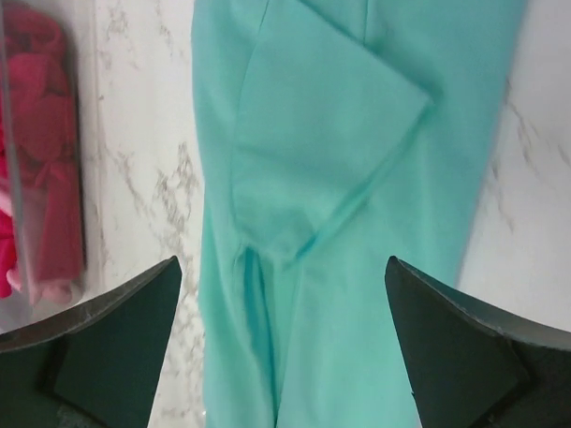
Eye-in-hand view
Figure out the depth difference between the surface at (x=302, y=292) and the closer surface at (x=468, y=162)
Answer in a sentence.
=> The distance from the camera to the surface at (x=302, y=292) exceeds that to the surface at (x=468, y=162) by 8.6 cm.
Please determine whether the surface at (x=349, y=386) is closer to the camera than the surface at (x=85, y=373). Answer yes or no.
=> No.
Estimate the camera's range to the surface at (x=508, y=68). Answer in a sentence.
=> The surface at (x=508, y=68) sits 19.7 cm from the camera.
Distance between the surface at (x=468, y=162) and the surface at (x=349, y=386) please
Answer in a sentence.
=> As the crow flies, the surface at (x=468, y=162) to the surface at (x=349, y=386) is 19.1 cm.
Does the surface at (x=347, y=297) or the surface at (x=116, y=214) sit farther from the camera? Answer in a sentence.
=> From the camera's viewpoint, the farther of the surface at (x=347, y=297) and the surface at (x=116, y=214) is the surface at (x=116, y=214).
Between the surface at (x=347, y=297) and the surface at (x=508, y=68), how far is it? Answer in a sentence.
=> The 3D distance between the surface at (x=508, y=68) and the surface at (x=347, y=297) comes to 17.9 cm.
